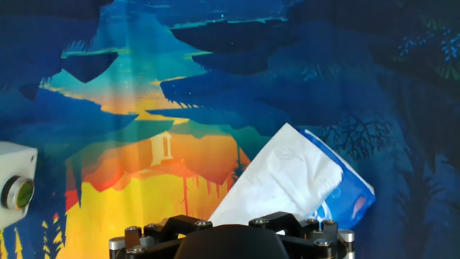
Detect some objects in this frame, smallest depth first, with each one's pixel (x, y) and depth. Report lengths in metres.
white camera device: [17, 162], 0.292 m
white paper towel: [290, 173], 0.297 m
blue plastic packet: [348, 202], 0.298 m

